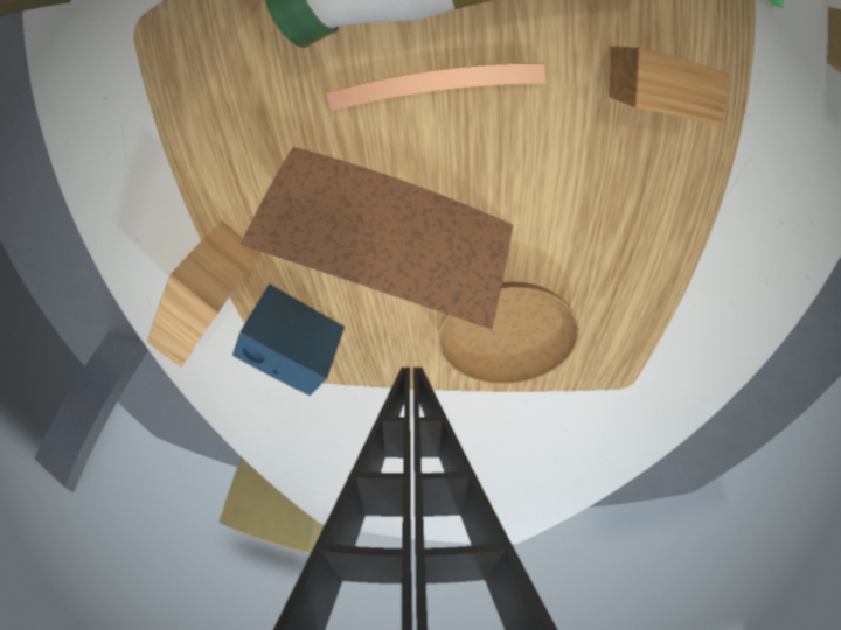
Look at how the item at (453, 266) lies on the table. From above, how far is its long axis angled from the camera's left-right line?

20 degrees

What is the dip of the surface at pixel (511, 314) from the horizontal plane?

0 degrees

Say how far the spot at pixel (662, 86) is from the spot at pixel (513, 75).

6.0 centimetres

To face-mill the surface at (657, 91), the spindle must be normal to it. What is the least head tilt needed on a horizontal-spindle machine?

90 degrees

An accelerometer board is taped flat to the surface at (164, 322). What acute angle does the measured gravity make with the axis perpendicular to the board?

0 degrees

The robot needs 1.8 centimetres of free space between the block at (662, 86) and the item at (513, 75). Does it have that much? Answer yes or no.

Yes

